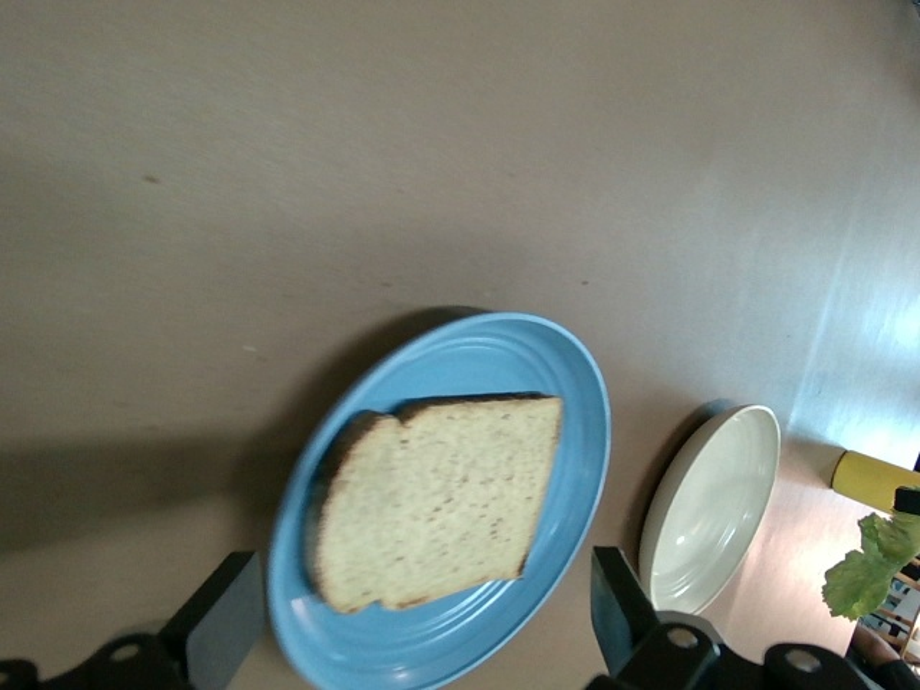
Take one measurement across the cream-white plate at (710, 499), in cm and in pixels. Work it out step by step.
Actual size ~ 19.1 cm
Opposite edges: (662, 610), (753, 406)
Size in pixels = sqrt((753 - 662)**2 + (610 - 406)**2) = 223 px
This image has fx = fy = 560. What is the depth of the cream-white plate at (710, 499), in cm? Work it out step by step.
Distance from the camera = focal length * actual size / size in pixels = 560 * 19.1 / 223 = 48.0 cm
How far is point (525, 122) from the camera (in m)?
0.263
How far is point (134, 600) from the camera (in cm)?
20.7
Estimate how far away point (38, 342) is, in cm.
16.8
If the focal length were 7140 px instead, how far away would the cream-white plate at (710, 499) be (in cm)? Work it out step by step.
Distance from the camera = focal length * actual size / size in pixels = 7140 * 19.1 / 223 = 611.5 cm
